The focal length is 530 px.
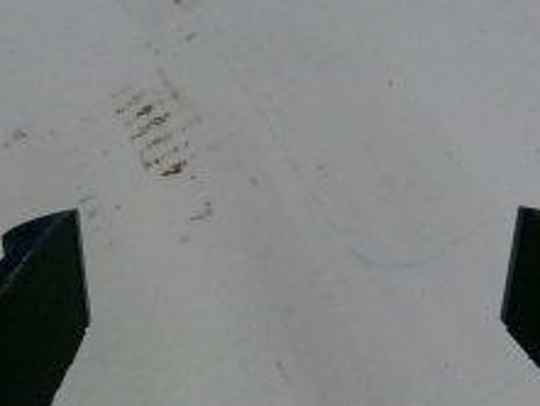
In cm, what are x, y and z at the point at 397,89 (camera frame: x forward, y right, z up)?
(33.0, 7.7, 7.0)

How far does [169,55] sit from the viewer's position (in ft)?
1.125

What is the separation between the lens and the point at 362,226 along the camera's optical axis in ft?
0.983

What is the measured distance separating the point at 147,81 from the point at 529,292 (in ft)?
0.930

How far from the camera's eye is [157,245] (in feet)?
0.975

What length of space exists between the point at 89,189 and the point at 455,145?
0.712 ft

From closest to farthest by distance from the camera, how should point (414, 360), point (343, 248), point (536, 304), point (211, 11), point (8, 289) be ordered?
point (8, 289) → point (536, 304) → point (414, 360) → point (343, 248) → point (211, 11)

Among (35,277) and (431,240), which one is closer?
(35,277)

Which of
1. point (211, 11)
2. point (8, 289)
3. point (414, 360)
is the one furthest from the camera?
point (211, 11)

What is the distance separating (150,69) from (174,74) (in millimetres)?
17

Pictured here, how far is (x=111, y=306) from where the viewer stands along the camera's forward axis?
0.936 ft

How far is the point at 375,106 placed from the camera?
326mm

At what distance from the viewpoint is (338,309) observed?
0.930 feet

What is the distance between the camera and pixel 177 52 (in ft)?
1.126

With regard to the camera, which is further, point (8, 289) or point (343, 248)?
point (343, 248)

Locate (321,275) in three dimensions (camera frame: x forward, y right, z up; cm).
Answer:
(29.0, 2.7, -3.9)

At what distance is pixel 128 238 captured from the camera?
0.299m

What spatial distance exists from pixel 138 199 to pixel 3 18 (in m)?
0.173

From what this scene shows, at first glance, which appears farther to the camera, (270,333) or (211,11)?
(211,11)

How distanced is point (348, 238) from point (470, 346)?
0.082m

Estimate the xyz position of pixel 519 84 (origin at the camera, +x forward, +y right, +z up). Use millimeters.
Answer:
(330, 150, 72)

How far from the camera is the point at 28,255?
7.8cm
